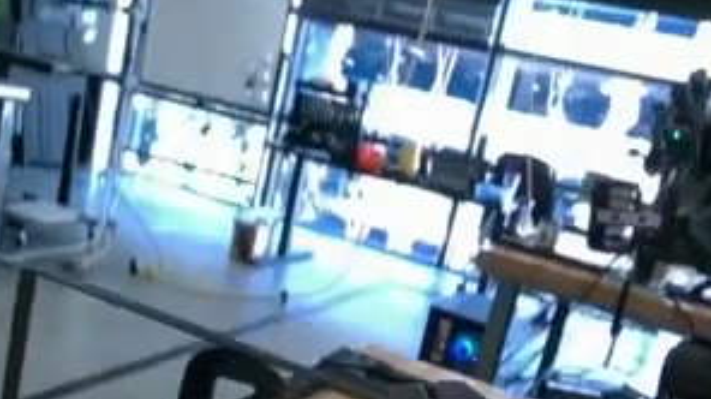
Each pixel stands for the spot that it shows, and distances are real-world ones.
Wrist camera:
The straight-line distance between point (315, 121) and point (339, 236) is 0.92 m.
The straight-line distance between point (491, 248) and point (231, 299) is 2.22 m.
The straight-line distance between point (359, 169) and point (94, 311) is 1.76 m.
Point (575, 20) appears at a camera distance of 4.89 m.
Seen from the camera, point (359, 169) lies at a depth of 4.59 m.
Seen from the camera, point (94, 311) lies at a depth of 3.51 m.
